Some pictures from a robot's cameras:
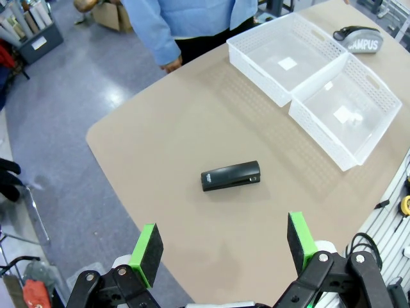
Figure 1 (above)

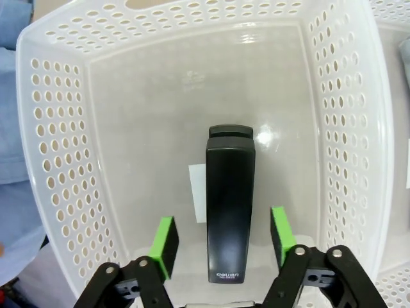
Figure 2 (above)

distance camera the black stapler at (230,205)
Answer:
Approximately 139 mm.
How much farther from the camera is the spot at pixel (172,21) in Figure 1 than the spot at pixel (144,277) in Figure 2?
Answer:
531 mm.
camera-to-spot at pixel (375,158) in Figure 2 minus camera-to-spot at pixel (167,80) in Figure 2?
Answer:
Approximately -69 mm.
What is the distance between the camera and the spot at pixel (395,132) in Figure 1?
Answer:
Approximately 514 mm.
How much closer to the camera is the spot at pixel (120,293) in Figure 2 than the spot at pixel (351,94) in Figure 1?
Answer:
469 mm.
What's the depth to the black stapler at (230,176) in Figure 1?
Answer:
Approximately 436 mm.
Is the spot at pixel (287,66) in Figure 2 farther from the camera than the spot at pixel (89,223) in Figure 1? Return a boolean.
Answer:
False
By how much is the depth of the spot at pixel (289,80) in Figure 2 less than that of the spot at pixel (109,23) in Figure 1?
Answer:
1829 mm.
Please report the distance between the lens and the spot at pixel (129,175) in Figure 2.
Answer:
Approximately 189 mm.
